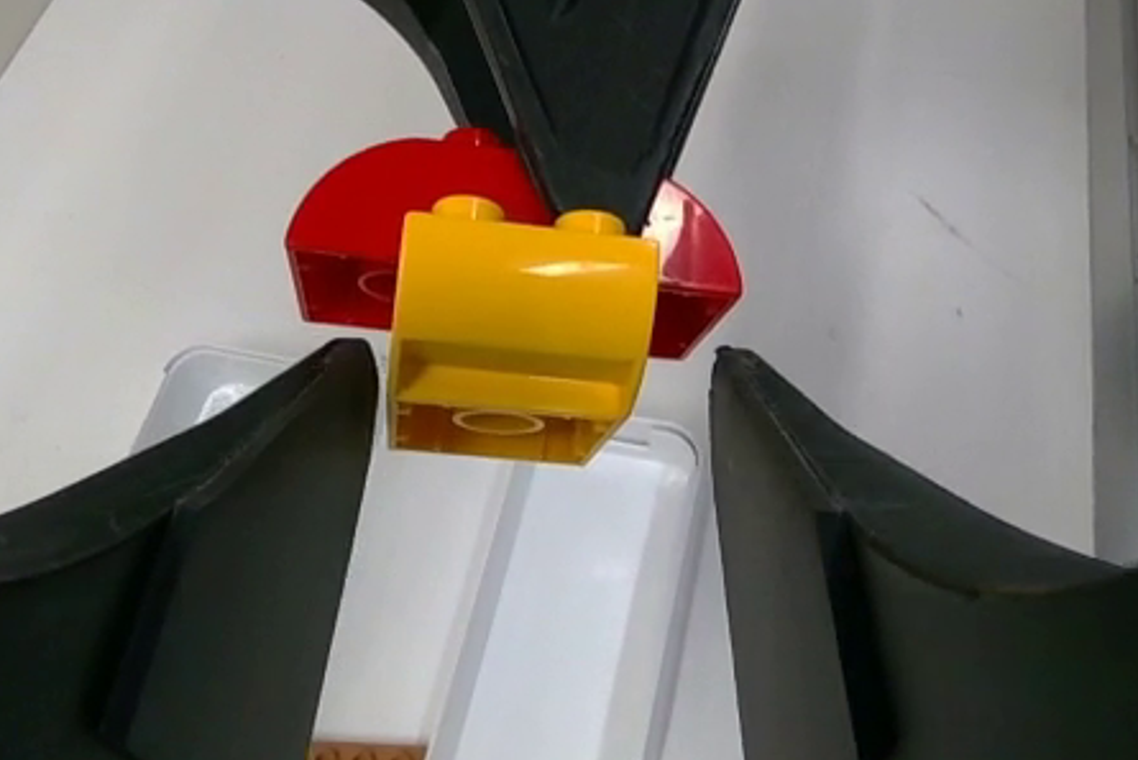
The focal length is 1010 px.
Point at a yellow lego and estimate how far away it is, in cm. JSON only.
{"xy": [522, 321], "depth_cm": 12.3}
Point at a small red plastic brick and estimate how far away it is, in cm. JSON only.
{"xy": [346, 226], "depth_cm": 13.8}
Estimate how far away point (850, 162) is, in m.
0.545
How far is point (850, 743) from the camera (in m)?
0.072
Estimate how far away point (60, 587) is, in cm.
6.3
